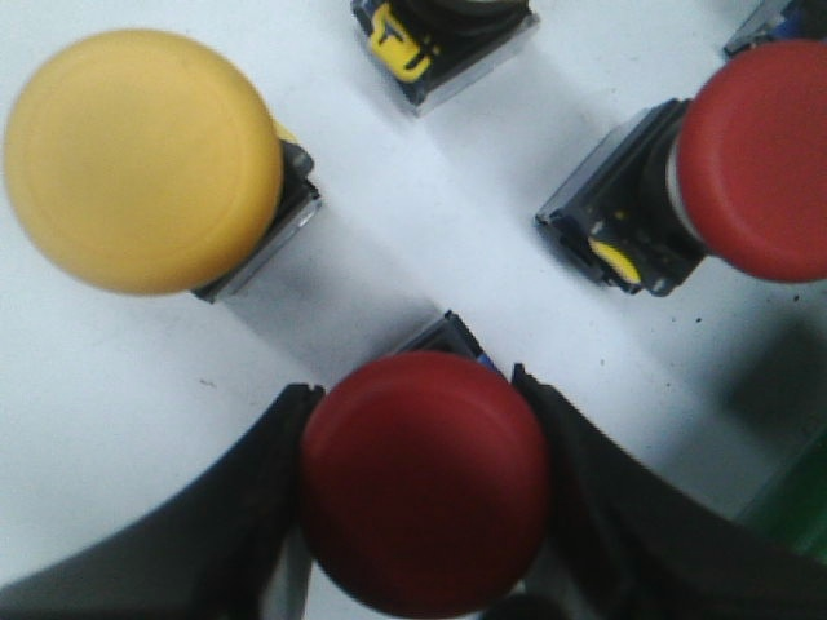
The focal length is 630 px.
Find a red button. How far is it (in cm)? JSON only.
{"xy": [753, 134], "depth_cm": 9.9}
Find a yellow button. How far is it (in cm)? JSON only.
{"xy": [145, 173], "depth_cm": 8.9}
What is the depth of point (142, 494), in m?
0.162
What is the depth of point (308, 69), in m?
0.166
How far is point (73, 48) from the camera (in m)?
0.089
